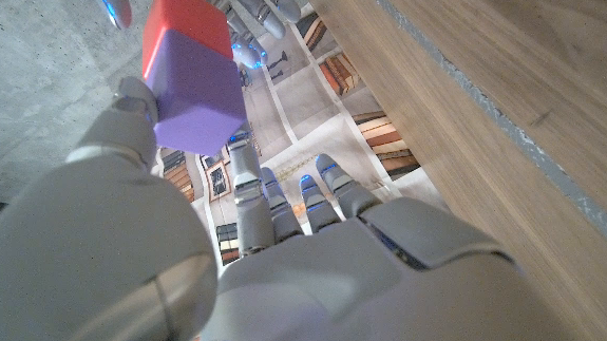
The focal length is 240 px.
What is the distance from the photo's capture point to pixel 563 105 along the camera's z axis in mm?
195

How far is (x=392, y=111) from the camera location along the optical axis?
1.758 feet

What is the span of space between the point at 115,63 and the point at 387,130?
84.5cm

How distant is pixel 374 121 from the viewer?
0.592 meters

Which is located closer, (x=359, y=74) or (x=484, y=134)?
(x=484, y=134)

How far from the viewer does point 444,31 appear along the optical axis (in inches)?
10.92

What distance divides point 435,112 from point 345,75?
1.157ft

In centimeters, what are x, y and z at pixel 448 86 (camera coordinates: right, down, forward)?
(17.7, -9.5, 31.3)

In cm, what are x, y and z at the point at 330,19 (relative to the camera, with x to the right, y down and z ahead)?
(7.1, -37.6, 66.7)

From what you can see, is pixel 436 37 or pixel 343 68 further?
pixel 343 68

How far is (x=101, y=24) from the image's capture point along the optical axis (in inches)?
25.17

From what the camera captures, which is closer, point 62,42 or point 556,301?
point 556,301

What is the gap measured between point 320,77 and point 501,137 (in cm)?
51.3

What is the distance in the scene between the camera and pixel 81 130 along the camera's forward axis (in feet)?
2.779

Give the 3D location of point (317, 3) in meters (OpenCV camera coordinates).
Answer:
(0.037, -0.453, 0.725)

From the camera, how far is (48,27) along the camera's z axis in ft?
1.958

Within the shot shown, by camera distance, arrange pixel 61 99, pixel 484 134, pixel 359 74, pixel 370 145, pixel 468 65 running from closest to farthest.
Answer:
pixel 468 65 < pixel 484 134 < pixel 370 145 < pixel 359 74 < pixel 61 99

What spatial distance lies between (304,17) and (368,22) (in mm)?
463

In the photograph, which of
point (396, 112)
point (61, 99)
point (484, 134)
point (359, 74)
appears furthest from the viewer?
point (61, 99)

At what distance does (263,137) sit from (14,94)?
794 millimetres

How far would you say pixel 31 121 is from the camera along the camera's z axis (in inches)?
29.63

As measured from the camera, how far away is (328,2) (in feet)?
2.036

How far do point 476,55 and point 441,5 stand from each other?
62 millimetres
